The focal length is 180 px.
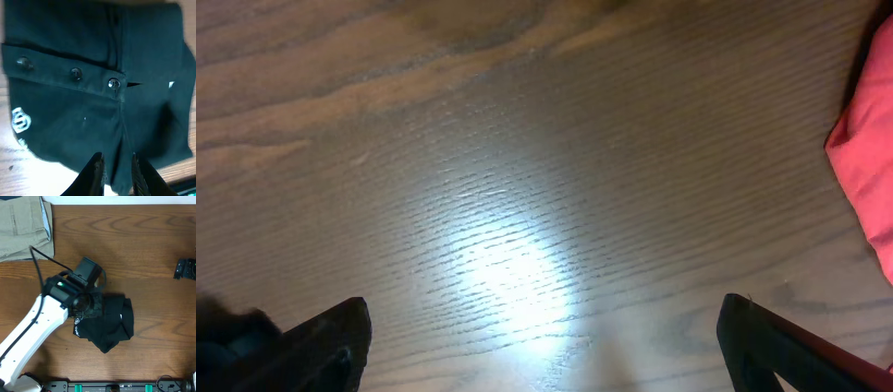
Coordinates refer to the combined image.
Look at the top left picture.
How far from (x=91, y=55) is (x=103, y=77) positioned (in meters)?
0.030

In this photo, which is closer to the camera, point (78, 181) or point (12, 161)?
point (78, 181)

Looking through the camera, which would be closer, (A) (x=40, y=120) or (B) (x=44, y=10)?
(B) (x=44, y=10)

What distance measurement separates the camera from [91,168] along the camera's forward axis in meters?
0.074

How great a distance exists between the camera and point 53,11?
0.192 meters

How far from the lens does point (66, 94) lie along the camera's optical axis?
217mm

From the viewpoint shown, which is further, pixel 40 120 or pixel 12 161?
pixel 12 161

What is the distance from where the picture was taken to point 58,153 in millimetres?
242

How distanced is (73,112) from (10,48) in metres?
0.097

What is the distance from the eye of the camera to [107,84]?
217 millimetres

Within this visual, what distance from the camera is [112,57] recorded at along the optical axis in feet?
0.701

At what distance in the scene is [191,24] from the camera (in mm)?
227

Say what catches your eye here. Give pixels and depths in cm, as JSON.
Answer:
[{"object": "white round logo", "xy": [19, 121], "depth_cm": 22.0}, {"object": "small white label", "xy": [171, 84], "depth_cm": 24.5}]

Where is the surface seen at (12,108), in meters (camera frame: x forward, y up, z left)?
(0.217, -0.012, 0.098)

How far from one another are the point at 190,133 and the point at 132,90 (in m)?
0.146

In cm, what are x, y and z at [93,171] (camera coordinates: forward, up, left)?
(7.3, -3.0, 0.2)

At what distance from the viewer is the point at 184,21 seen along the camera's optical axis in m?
0.224

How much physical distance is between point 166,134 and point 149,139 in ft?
0.094
